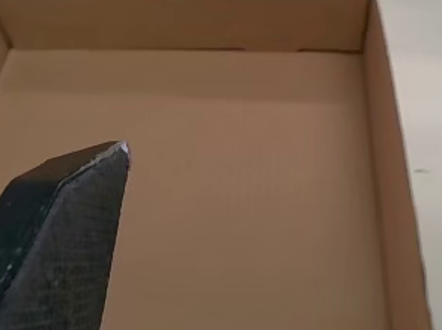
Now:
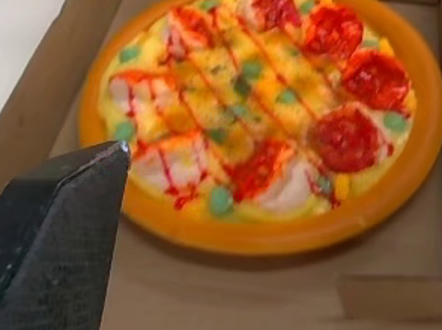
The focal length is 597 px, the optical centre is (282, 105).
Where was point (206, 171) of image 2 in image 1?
hidden
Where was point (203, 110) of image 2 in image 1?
hidden
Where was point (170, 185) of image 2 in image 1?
hidden
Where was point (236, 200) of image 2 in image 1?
hidden
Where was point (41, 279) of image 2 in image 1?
on the gripper
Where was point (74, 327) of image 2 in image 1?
on the gripper
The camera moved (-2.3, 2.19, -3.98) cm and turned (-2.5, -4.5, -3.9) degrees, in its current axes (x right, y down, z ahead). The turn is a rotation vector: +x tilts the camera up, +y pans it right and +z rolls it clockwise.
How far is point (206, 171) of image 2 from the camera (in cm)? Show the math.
Same point in image 1: hidden, so can't triangulate
Depth ≈ 25.0 cm
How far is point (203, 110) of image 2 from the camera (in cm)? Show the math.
Same point in image 1: hidden, so can't triangulate
Depth ≈ 27.1 cm
